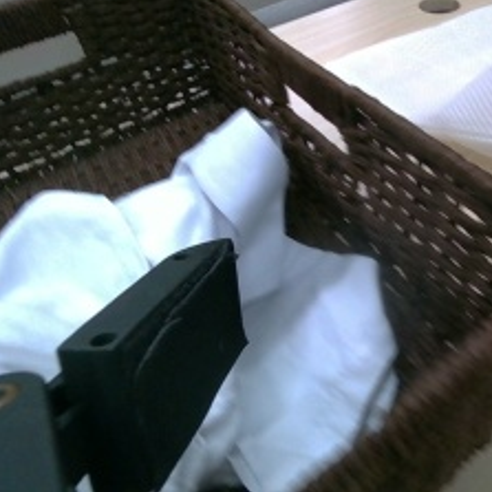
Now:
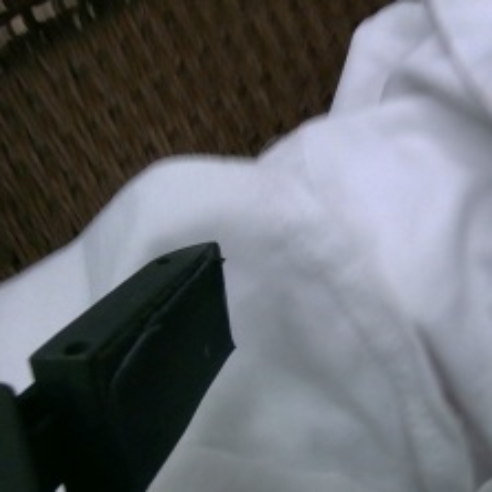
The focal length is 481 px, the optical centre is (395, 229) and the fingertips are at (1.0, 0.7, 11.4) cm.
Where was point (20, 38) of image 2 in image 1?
[4, 180]
